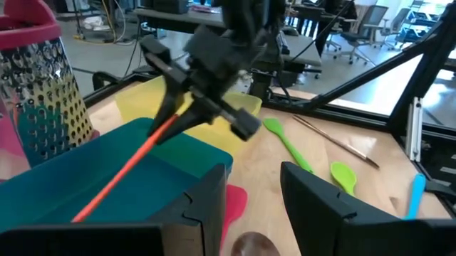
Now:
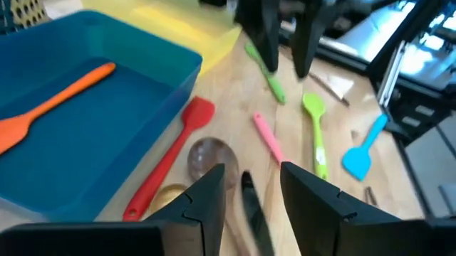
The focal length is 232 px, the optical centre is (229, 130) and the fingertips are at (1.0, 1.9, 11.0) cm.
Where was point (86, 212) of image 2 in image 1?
out of view
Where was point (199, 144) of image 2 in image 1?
[240, 245]
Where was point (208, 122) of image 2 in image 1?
[243, 212]
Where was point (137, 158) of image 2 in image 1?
out of view
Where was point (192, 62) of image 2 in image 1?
[224, 161]
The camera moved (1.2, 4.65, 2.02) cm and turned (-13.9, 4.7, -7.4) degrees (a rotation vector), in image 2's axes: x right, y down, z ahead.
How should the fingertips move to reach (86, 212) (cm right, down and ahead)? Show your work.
Match in image 1: out of view, so can't triangulate
Estimated depth ≈ 18.2 cm
Right of the camera ≈ -11.4 cm
Down from the camera ≈ 6.6 cm
From the fingertips = (right, down, depth) - fingertips = (-11.4, 6.6, 18.2) - (1.0, 1.9, 11.0) = (-12.4, 4.7, 7.2) cm
If I closed now, would that point be between the fingertips? no
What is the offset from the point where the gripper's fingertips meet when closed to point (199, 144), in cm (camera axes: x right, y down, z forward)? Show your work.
Match in image 1: (240, 245)
Lens distortion: small
With the camera's turn undone = (240, 245) rotated by (13.9, -4.7, 7.4) degrees = (211, 181)
Shift in y = 181 - 144 = 37 px
Pixels from centre = 181 - 130 = 51 px
Depth = (focal length * move down - pixels from centre * move ahead) / shift = (232 * 4.65 - 51 * 2.02) / 37 = (1078.8 - 103.02) / 37 = 975.78 / 37 = 26.4 cm
Right of the camera = (x - centre x) * depth / focal length = (199 - 229) * 26.4 / 232 = -3.4 cm
Down from the camera = (y - centre y) * depth / focal length = (144 - 130) * 26.4 / 232 = 1.6 cm
From the fingertips = (right, down, depth) - fingertips = (-3.4, 1.6, 26.4) - (1.0, 1.9, 11.0) = (-4.4, -0.3, 15.4) cm
If I closed now, would that point be between the fingertips? no
